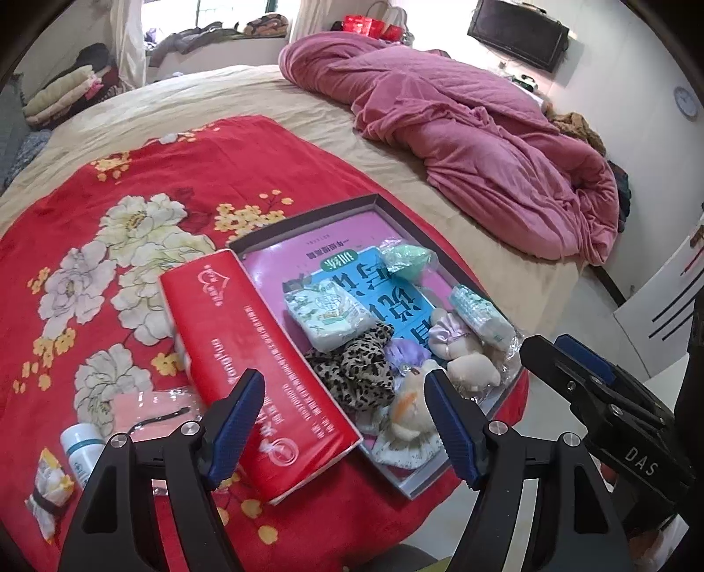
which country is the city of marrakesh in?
morocco
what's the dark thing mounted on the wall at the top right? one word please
television
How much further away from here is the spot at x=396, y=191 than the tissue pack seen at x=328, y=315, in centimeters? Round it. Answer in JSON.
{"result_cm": 22}
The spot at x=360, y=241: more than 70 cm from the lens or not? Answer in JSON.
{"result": false}
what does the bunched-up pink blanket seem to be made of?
soft, plush fabric
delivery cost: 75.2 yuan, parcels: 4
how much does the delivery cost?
75.2 yuan
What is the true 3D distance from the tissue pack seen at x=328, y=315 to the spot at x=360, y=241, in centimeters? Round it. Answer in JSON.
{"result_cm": 15}
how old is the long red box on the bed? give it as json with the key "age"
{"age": "can't tell from the photo"}
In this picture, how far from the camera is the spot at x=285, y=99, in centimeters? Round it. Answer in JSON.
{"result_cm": 69}
